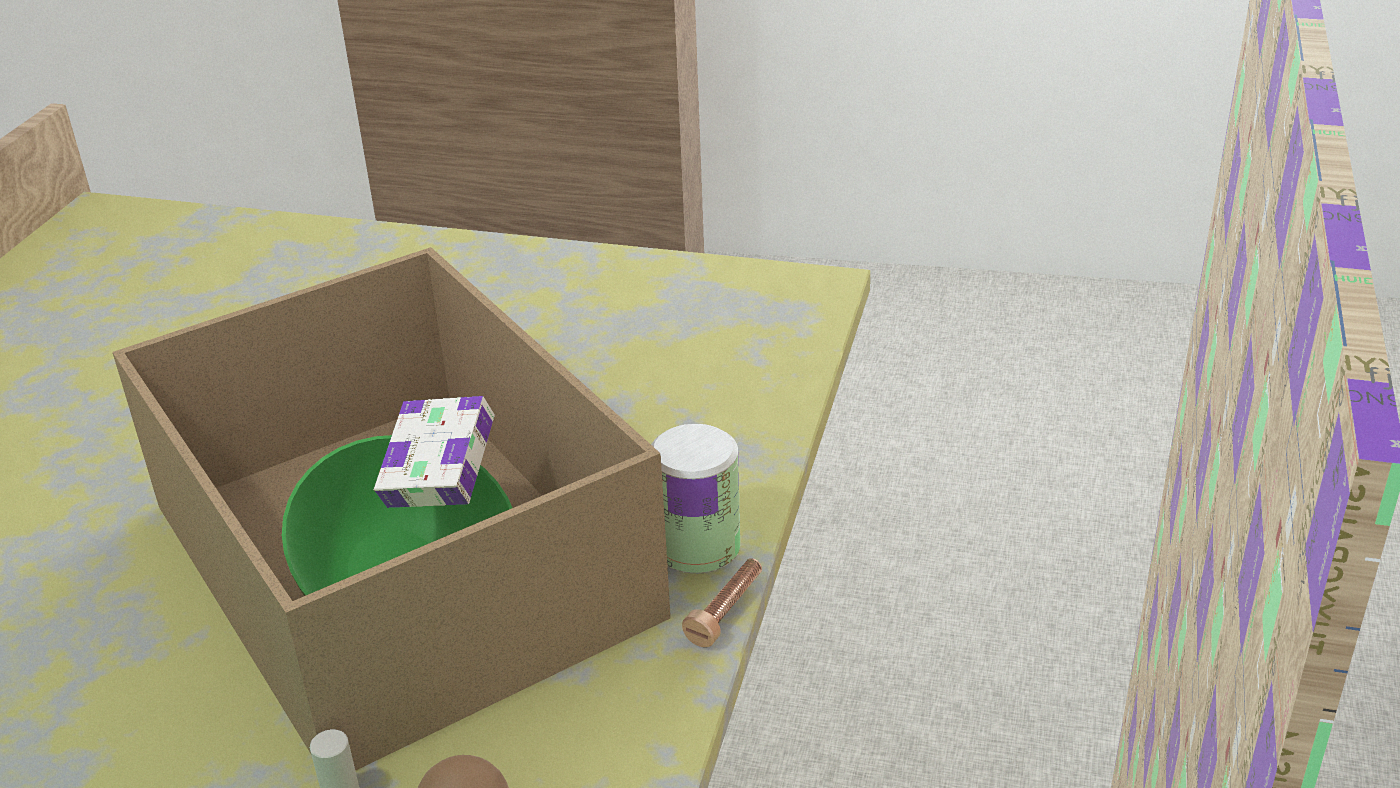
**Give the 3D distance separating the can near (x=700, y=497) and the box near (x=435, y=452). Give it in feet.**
0.7

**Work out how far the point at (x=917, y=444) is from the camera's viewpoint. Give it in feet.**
9.9

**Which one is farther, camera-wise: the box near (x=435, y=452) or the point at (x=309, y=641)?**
box near (x=435, y=452)

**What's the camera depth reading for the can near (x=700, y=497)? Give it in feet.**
4.1

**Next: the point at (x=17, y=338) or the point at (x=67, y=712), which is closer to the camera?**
point at (x=67, y=712)

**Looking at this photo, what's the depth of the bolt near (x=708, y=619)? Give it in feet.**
4.0

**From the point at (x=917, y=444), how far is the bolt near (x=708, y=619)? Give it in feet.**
6.0

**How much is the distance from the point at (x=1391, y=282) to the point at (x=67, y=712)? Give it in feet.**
9.9

